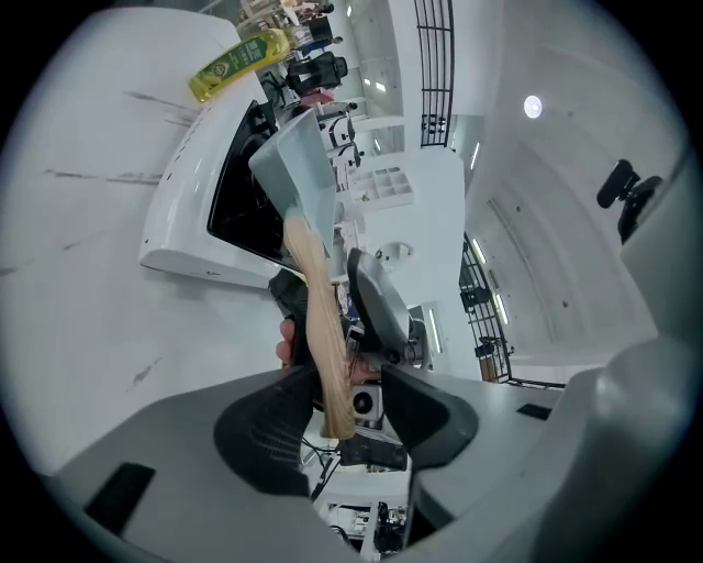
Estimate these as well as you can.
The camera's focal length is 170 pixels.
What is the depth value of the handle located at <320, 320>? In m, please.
0.09 metres

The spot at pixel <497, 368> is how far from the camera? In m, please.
2.81 metres

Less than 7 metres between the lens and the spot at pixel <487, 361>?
yep

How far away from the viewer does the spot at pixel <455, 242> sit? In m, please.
2.49 metres

